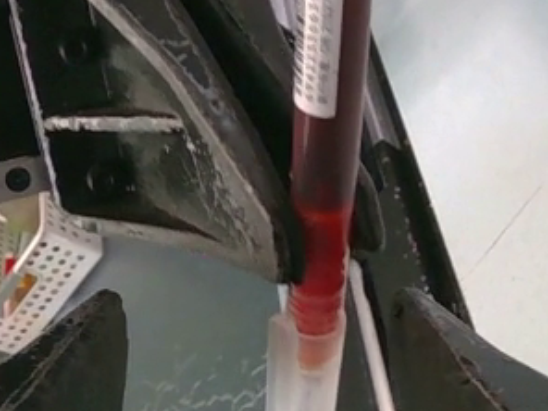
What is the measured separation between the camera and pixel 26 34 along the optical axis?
171 millimetres

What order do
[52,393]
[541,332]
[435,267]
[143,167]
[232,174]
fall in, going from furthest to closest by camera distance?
[435,267] > [541,332] > [143,167] > [232,174] > [52,393]

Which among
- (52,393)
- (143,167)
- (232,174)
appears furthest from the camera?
(143,167)

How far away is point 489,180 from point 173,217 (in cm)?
38.1

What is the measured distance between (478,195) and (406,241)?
61mm

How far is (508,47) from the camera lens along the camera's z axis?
54.0 cm

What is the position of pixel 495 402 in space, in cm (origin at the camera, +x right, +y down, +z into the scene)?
(2.4, 2.2, 8.8)

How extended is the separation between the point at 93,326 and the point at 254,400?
0.502 metres

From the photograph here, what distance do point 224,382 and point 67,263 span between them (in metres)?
0.336

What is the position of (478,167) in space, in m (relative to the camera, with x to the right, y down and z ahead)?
(0.132, -0.025, 0.518)

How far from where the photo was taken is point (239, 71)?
144 millimetres

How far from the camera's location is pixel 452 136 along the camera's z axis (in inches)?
21.58

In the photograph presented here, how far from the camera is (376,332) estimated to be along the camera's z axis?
531mm

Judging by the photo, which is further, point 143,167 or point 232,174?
point 143,167

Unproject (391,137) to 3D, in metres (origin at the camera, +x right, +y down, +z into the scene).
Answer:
(0.088, -0.051, 0.604)

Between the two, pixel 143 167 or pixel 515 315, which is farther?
pixel 515 315

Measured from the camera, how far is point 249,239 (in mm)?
131

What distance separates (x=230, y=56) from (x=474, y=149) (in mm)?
406

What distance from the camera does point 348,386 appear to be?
528mm

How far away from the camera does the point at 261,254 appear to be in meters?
0.128

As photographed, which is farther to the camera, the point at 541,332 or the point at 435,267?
the point at 435,267

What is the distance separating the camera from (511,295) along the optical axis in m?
0.459
